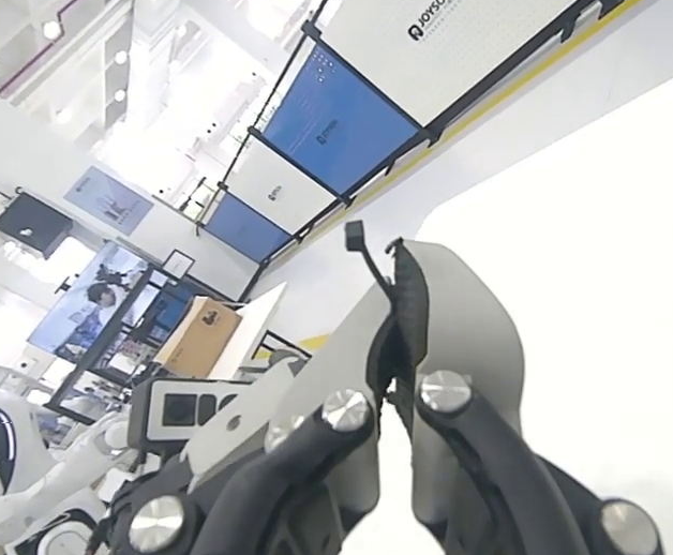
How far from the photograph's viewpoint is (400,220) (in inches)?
110.52

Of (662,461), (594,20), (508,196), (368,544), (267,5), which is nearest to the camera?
(662,461)

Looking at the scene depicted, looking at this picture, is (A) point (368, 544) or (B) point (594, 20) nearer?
(A) point (368, 544)

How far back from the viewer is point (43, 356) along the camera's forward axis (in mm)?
5109

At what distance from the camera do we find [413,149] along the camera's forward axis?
338.7 centimetres

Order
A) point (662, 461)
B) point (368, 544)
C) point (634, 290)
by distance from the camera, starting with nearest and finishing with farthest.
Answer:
point (662, 461) → point (634, 290) → point (368, 544)

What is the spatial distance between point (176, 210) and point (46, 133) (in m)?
1.36

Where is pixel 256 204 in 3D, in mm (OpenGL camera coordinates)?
(-673, 721, -4865)

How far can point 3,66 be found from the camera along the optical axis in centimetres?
568.3

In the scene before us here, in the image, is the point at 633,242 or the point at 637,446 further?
the point at 633,242

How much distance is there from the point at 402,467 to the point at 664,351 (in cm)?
25.3

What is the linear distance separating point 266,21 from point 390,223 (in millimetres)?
4062

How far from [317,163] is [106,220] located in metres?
2.66

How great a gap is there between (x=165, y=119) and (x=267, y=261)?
6.609ft

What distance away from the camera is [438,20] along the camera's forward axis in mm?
2503

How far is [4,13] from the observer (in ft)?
17.49

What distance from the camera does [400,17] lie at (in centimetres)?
259.4

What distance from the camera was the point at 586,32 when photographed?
2080 mm

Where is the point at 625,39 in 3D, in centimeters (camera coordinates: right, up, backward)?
(115.8, 94.4, -176.3)

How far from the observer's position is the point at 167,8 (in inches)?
223.80

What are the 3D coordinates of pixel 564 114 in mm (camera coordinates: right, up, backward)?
(947, 665, -1847)

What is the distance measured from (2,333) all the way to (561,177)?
6119mm

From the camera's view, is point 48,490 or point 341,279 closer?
point 48,490
